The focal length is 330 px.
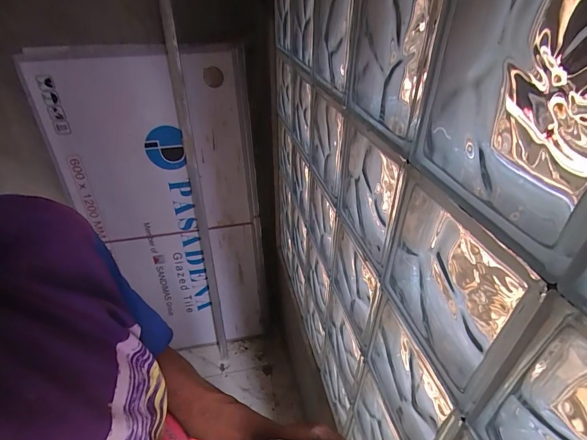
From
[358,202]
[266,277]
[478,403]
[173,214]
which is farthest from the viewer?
[266,277]

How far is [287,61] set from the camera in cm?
84.1

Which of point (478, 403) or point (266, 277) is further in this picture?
point (266, 277)

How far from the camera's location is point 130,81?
949 mm

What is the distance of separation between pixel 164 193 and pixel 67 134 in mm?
325

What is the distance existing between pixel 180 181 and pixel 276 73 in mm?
475

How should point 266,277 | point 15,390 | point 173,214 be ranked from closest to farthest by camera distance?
1. point 15,390
2. point 173,214
3. point 266,277

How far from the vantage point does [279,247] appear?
1.416 m

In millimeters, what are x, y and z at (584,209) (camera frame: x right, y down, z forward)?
(173, -6, 198)

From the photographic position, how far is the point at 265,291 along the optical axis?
5.186 ft

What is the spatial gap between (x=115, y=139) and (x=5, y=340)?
3.375 ft

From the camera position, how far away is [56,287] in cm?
18.8

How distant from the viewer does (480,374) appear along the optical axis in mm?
305

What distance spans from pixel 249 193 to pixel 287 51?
1.750 feet

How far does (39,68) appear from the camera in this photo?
0.894 meters

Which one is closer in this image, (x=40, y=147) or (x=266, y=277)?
(x=40, y=147)

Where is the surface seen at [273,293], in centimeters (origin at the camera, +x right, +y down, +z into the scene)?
(-10.1, 36.4, 164.1)

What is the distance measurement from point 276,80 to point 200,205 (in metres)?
0.501

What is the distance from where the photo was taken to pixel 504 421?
0.303 metres

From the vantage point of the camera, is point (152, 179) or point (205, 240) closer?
point (152, 179)

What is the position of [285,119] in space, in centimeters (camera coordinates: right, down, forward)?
(-2.5, -30.3, 100.5)

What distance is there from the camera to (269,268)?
1559 millimetres

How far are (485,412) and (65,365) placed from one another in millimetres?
337
